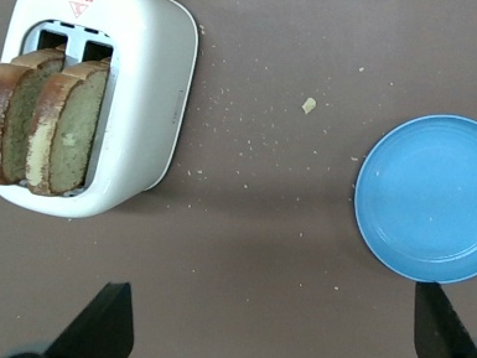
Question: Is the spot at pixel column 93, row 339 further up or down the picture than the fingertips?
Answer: down

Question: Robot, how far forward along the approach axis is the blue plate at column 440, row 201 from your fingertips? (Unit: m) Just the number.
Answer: 0.401

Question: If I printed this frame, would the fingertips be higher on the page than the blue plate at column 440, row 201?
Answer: no

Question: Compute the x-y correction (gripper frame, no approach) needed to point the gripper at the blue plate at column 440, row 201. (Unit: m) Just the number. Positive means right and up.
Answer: 0.171, -0.082

